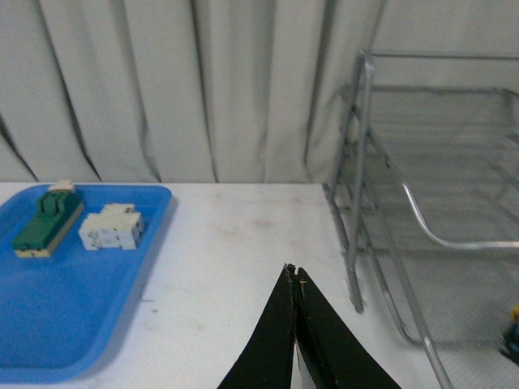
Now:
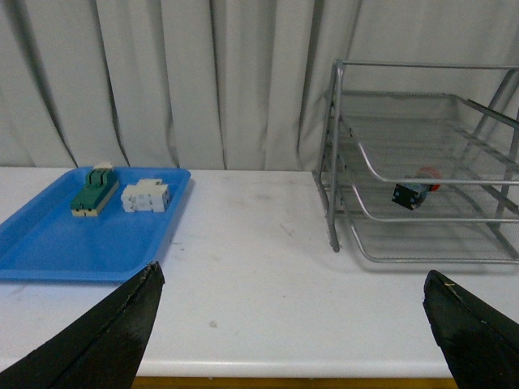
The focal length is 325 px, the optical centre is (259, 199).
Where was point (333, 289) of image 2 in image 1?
hidden
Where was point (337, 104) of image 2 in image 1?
[364, 114]
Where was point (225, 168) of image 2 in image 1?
[216, 180]
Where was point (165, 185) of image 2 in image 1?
[137, 214]
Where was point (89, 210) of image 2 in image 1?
[38, 250]
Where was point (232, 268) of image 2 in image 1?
[219, 343]
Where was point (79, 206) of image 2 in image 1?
[23, 246]
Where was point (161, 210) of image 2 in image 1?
[132, 247]
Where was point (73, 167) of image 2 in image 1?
[30, 181]
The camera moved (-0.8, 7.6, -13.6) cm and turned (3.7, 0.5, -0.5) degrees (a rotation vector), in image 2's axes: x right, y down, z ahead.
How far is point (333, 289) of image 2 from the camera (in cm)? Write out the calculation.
In image 1: hidden, so can't triangulate
Depth by eye ≈ 44.3 cm
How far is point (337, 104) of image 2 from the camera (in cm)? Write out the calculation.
In image 1: (364, 114)
Lens distortion: small
Without the rotation = (364, 114) rotated by (-3.7, -0.5, 0.5) degrees = (360, 137)
Disparity in y = 137 − 104 = 33 px
Pixels from centre = 137 − 199 = -62 px
Depth = (focal length × move down − pixels from centre × move ahead) / disparity = (325 × 7.6 − (-62) × (-13.6)) / 33 = (2470 − 843.2) / 33 = 1626.8 / 33 = 49.3 cm
